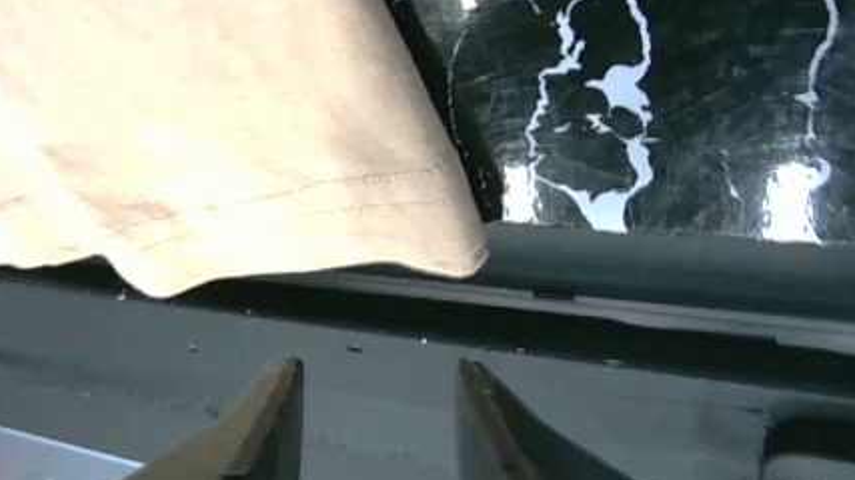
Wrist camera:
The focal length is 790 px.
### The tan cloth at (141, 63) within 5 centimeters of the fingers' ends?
nope

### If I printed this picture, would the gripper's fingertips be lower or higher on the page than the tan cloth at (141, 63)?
lower

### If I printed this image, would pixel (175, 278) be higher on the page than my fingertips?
yep

